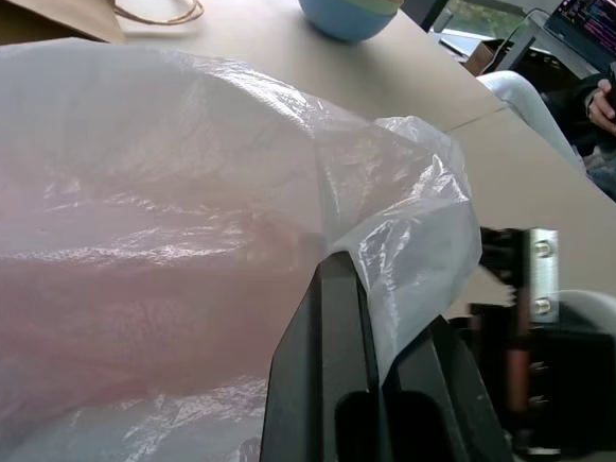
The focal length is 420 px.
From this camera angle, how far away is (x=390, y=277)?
2.84 inches

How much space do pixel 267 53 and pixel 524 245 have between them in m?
0.34

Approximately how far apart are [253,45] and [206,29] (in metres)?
0.05

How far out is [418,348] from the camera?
63 mm

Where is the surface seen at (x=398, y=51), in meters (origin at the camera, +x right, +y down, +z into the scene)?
(0.117, -0.233, 0.539)

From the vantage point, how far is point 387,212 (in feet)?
0.29

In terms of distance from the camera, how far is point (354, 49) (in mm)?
488

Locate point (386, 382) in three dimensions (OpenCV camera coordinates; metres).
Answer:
(0.012, 0.022, 0.061)

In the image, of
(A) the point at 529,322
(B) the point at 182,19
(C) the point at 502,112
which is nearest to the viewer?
(A) the point at 529,322

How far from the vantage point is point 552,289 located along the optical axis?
0.14 metres

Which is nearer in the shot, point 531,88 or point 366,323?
point 366,323

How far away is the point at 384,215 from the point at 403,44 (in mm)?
550

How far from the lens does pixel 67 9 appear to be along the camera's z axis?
0.27 meters

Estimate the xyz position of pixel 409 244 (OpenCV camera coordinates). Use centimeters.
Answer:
(1.9, 0.3, 7.8)

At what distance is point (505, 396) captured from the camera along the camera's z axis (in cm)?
14.0

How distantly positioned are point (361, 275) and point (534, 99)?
0.80 m

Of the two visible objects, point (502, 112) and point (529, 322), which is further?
point (502, 112)

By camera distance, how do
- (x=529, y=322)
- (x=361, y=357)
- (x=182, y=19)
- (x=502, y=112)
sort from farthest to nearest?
1. (x=502, y=112)
2. (x=182, y=19)
3. (x=529, y=322)
4. (x=361, y=357)

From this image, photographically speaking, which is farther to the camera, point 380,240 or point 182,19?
point 182,19

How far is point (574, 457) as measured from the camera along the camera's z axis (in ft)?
0.45

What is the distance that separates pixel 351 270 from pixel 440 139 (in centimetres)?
5.7

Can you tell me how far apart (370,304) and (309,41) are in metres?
0.44

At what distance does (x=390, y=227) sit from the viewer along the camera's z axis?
0.264 ft
